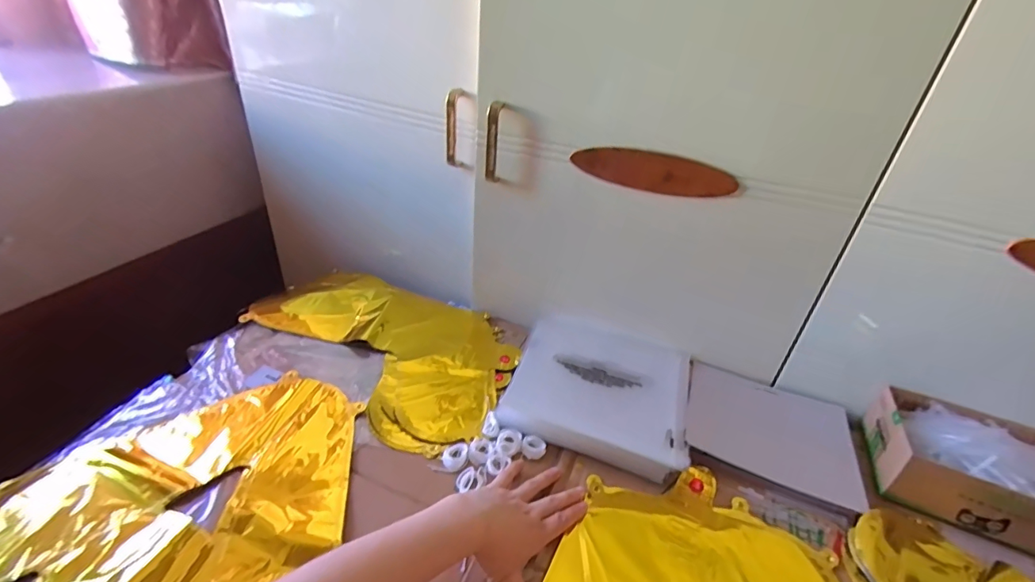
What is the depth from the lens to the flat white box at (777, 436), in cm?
60.1
